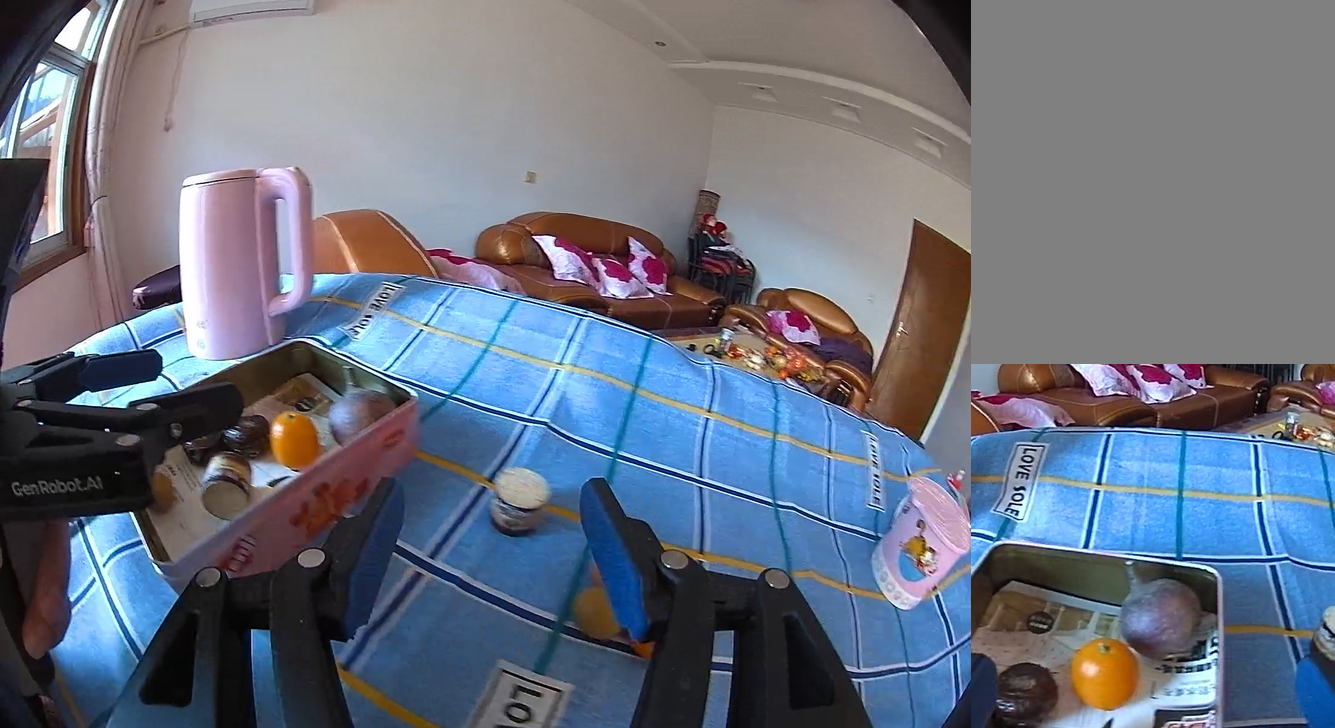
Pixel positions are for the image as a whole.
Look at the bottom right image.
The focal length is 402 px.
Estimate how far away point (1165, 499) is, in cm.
37.7
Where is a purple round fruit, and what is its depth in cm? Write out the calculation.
Location: (1160, 617)
Edge pixels: (1157, 660), (1170, 576)
Apparent size = √((1170 - 1157)² + (660 - 576)²) = 85 px
Real size ≈ 4.8 cm
Depth = focal length × real size / apparent size = 402 × 4.8 / 85 = 22.7 cm
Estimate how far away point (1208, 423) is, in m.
2.607
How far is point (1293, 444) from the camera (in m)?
0.418
